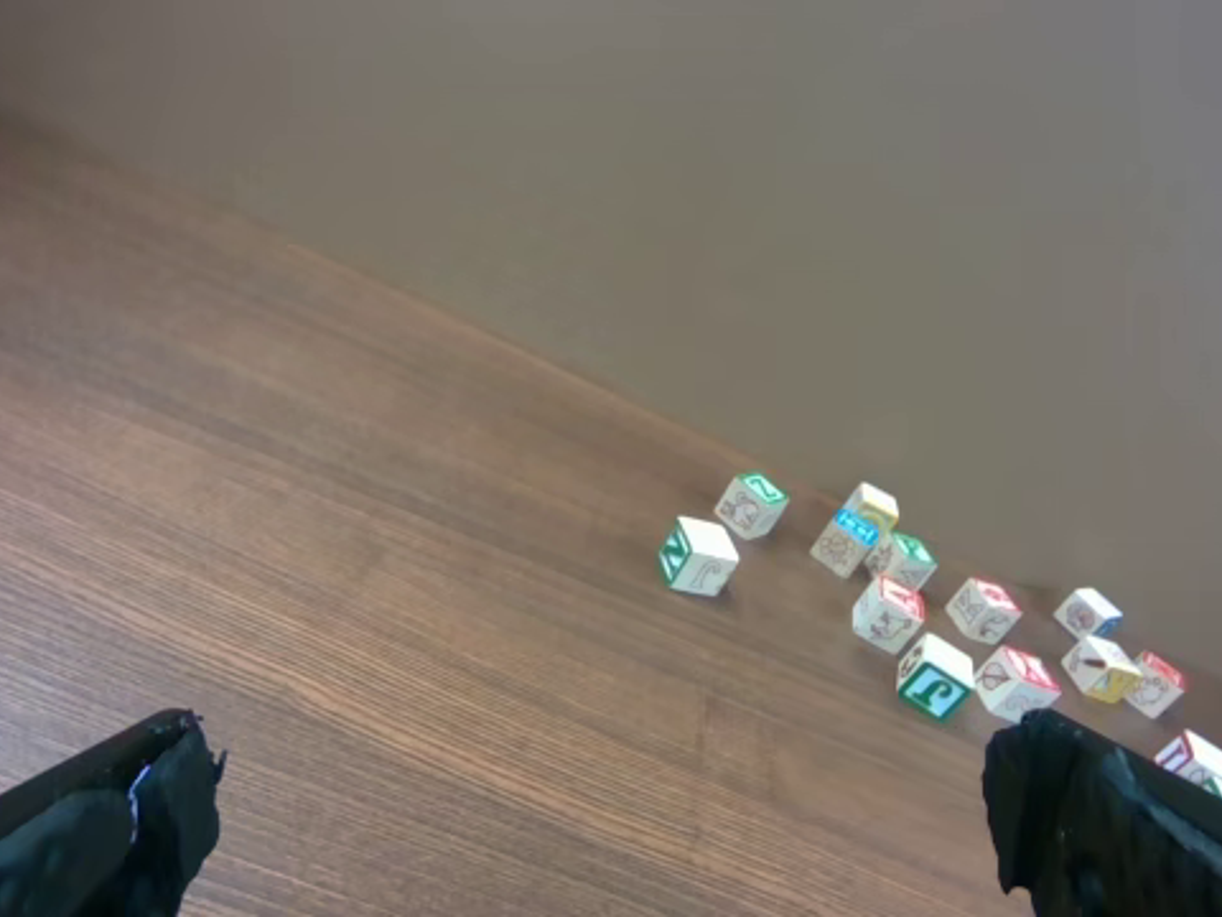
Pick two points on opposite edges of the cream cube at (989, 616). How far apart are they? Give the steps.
Real size ≈ 4.0 cm
Edge pixels: (958, 591), (1007, 631)
Apparent size = sqrt((1007 - 958)^2 + (631 - 591)^2) = 63 px
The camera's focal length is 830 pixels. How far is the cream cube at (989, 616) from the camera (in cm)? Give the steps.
Depth = focal length * real size / apparent size = 830 * 4.0 / 63 = 52.7 cm
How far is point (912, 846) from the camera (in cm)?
36.5
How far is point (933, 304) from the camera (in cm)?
57.8
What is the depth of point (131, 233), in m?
0.511
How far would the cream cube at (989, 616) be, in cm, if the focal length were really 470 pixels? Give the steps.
Depth = focal length * real size / apparent size = 470 * 4.0 / 63 = 29.8 cm
